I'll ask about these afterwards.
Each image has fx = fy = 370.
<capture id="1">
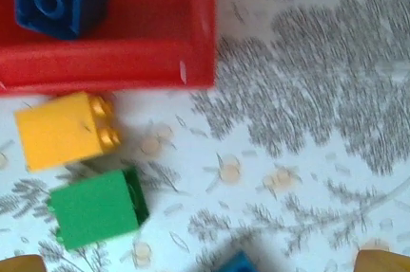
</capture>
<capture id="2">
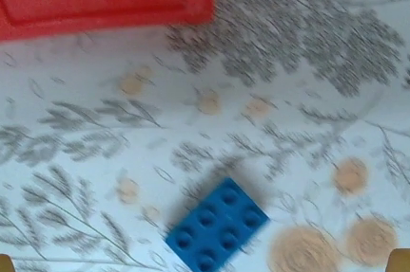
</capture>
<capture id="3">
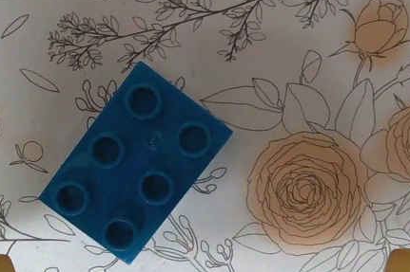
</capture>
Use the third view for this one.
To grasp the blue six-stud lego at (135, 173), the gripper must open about 31 mm.
